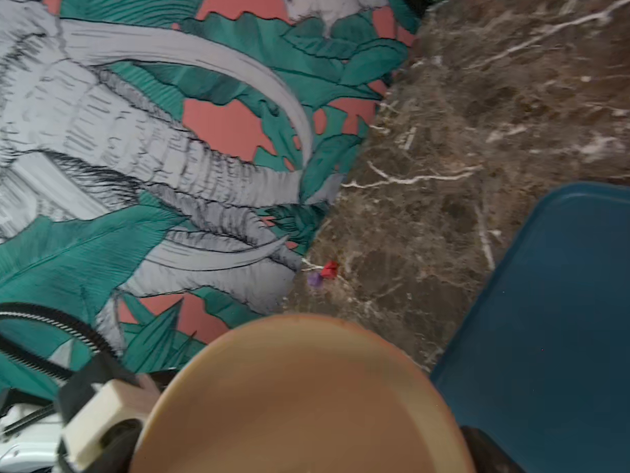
the point at (539, 425) depth estimate	29.5 cm
the point at (521, 87) z-depth	44.9 cm
depth margin the point at (294, 234) over the point at (492, 176)	31.2 cm
